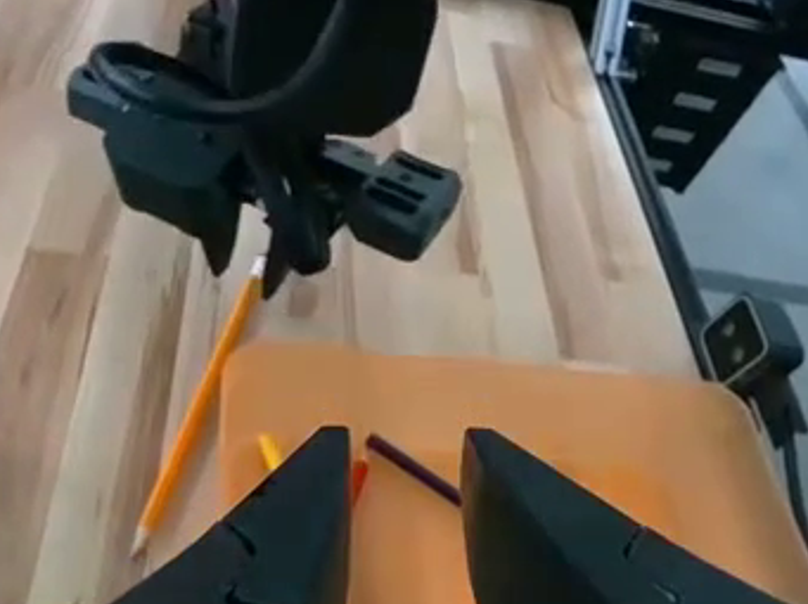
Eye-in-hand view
[request] How far is the orange pencil at (193, 420) from my fingertips, in millimeters? Reply in plain English.
[reply] The gap is 274 mm.
[request] What is the current distance between the fingertips and the dark pencil at (377, 444), in millimeters? Reply in plain English.
[reply] 271 mm away.
